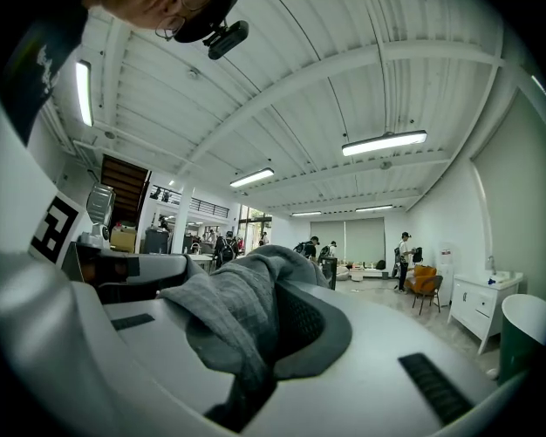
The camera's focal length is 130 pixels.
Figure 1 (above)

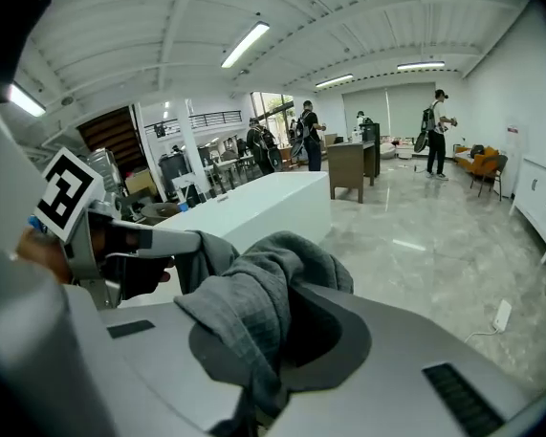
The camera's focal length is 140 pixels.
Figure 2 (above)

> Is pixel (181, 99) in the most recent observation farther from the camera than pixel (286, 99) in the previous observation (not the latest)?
Yes
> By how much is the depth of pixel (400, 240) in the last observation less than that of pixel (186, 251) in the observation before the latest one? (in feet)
7.1 ft
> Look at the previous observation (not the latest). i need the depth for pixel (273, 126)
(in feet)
5.4 ft
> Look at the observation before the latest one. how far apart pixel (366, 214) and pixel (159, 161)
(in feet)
20.6 ft
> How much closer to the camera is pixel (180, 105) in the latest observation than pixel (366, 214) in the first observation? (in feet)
5.2 ft
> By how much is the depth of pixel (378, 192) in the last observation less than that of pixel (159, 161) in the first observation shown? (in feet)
2.3 ft
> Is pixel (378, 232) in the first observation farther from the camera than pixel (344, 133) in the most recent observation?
No
